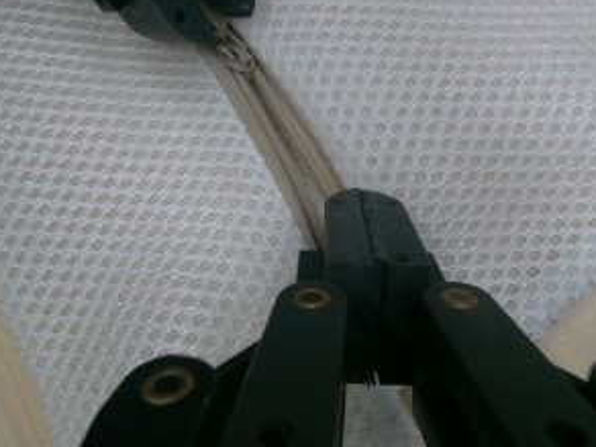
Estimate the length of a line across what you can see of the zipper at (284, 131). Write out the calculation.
Physical span: about 1.4 cm
Endpoints: (258, 146), (303, 121)
Apparent span = sqrt((303 - 258)^2 + (146 - 121)^2) = 51 px
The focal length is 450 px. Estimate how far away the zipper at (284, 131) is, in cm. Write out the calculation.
Depth = focal length * physical span / apparent span = 450 * 1.4 / 51 = 12.4 cm
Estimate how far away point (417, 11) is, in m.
0.12
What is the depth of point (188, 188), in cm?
11.7
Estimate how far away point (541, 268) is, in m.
0.11
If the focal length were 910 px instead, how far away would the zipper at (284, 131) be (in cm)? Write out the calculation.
Depth = focal length * physical span / apparent span = 910 * 1.4 / 51 = 25.0 cm
